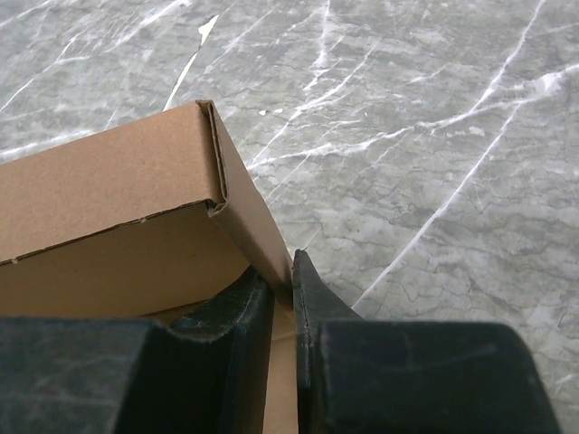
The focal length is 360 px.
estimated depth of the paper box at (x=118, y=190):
88 mm.
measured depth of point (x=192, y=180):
82 mm.
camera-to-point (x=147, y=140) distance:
88 mm.
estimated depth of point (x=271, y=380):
179 mm.
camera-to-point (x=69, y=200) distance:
89 mm.
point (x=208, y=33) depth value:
263 mm.
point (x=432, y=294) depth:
184 mm.
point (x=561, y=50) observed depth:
218 mm.
